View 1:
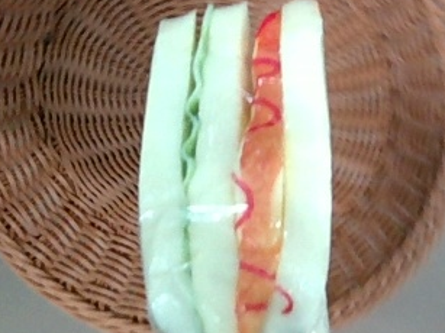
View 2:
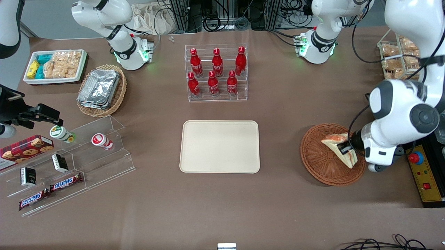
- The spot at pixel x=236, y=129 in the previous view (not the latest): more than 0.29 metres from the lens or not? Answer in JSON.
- {"estimate": false}
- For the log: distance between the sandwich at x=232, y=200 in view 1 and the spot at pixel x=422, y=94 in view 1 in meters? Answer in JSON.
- {"estimate_m": 0.222}
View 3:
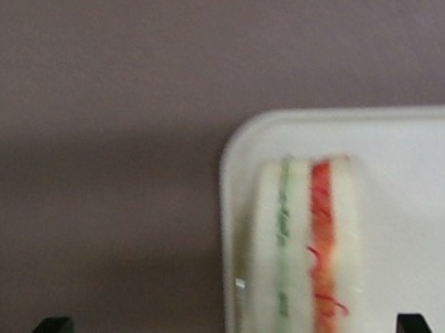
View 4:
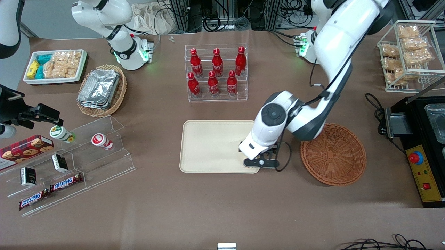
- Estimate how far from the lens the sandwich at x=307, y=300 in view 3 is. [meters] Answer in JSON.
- {"estimate_m": 0.257}
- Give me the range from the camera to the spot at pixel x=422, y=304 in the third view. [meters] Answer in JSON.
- {"estimate_m": 0.315}
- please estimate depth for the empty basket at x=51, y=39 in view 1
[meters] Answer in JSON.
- {"estimate_m": 0.351}
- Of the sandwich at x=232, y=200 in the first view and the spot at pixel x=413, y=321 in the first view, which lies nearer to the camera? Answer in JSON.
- {"estimate": "sandwich at x=232, y=200 in the first view"}
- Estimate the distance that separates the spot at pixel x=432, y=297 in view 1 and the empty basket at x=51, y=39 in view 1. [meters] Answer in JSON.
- {"estimate_m": 0.307}
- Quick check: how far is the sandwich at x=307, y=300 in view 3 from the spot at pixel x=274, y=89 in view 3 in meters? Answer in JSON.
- {"estimate_m": 0.115}
